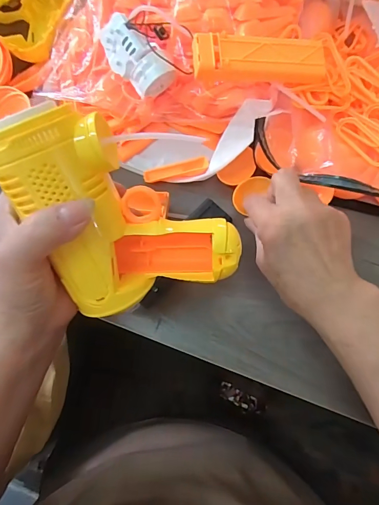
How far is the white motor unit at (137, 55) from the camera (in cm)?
30.1
